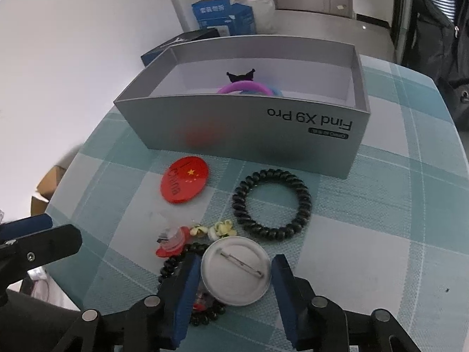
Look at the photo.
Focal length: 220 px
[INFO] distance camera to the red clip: 13 centimetres
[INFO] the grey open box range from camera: 11 centimetres
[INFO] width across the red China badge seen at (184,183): 4 centimetres
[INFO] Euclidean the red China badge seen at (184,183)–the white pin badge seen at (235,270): 8 centimetres
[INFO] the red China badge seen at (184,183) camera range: 16 centimetres
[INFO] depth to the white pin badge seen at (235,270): 12 centimetres
